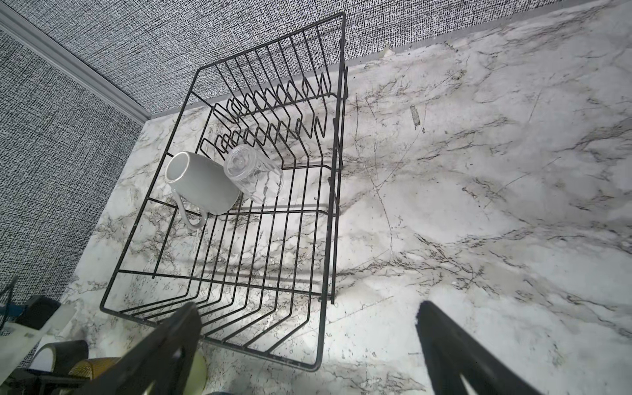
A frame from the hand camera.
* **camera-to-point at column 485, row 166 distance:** 30.1 cm
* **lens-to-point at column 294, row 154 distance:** 44.5 cm
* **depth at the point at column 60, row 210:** 59.6 cm
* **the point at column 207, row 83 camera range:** 60.7 cm
